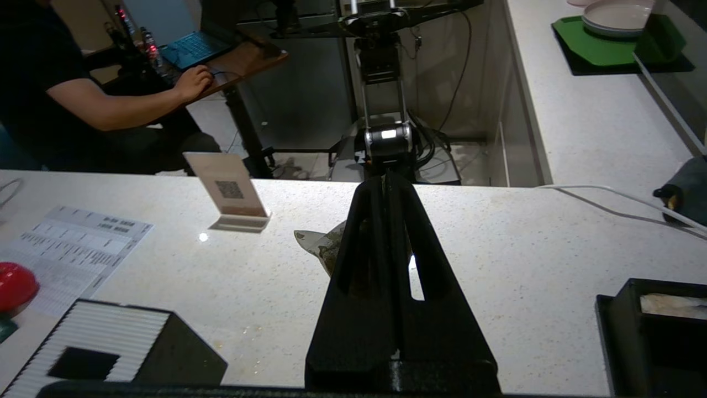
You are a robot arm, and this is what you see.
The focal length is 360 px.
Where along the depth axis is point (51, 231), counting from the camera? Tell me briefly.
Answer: From the lens, point (51, 231) is about 74.0 centimetres away.
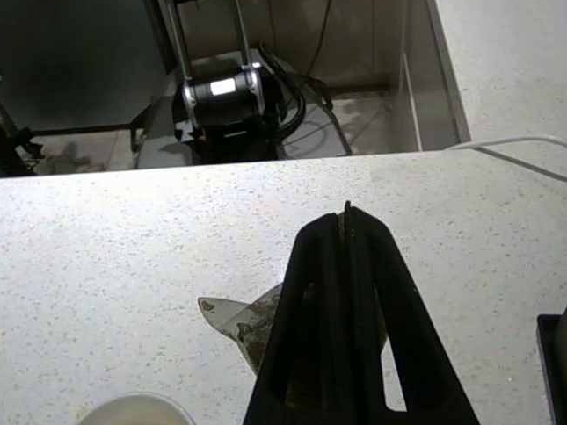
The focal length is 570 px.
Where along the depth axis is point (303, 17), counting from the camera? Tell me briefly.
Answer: From the lens, point (303, 17) is about 173.6 centimetres away.
